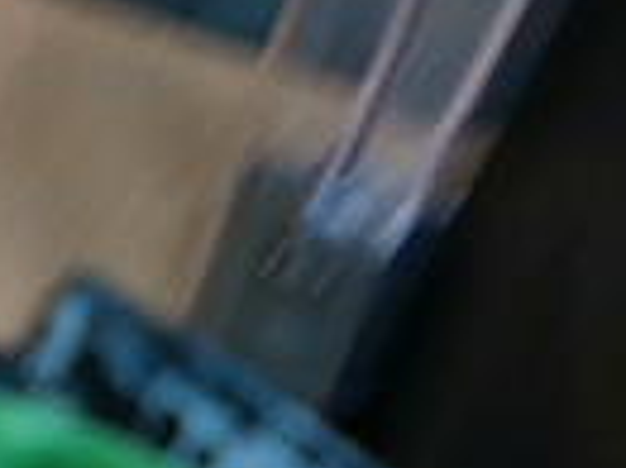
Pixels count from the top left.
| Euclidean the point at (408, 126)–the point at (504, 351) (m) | 0.06 |
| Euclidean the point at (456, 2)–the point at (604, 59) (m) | 0.04 |
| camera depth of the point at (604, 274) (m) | 0.32 |
